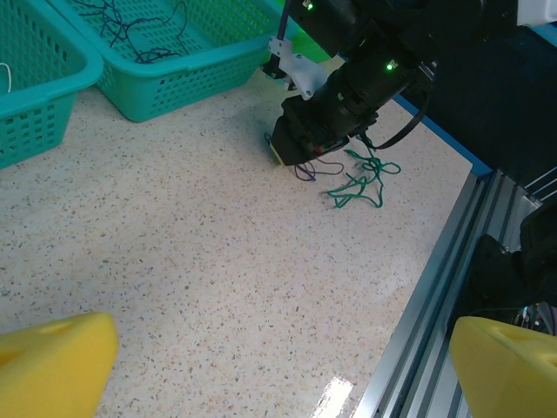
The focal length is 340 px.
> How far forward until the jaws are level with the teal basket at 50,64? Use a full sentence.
Only counting the approach direction, the teal basket at 50,64 is forward of the fingertip plane by 26.1 centimeters.
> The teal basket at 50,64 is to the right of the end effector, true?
no
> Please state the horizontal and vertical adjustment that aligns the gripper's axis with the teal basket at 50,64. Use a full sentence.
The in-plane displacement from the gripper axis to the teal basket at 50,64 amounts to 21.4 centimeters to the left and 5.1 centimeters up.
